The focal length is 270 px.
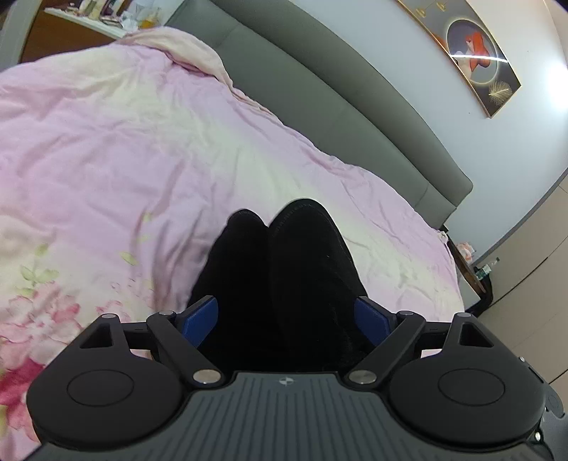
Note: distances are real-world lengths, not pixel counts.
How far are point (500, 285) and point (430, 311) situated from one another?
5.032 ft

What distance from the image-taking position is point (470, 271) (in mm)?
1374

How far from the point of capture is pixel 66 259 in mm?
193

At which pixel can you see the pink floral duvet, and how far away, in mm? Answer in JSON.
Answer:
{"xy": [124, 149], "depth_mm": 336}

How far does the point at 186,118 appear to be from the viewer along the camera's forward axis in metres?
0.51

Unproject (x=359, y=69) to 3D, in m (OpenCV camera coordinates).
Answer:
(0.363, -0.807, 1.058)

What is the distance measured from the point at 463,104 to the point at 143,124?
1651mm

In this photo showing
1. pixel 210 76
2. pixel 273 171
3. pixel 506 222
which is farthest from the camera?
pixel 506 222

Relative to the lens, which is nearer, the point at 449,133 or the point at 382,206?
the point at 382,206

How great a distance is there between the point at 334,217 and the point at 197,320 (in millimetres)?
618

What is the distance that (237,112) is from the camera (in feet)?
2.36

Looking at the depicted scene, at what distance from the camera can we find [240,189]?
479mm

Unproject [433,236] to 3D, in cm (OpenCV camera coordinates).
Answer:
(72.1, 0.9, 112.3)

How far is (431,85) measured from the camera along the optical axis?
3.746 feet

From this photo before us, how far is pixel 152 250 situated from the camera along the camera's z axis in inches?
10.72

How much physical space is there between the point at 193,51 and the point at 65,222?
29.17 inches

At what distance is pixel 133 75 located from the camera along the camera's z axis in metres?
0.47

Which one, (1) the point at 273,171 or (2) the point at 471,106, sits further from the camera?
(2) the point at 471,106

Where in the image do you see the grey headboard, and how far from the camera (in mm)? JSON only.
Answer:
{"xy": [337, 117], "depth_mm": 1122}

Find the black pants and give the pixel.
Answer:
(284, 277)
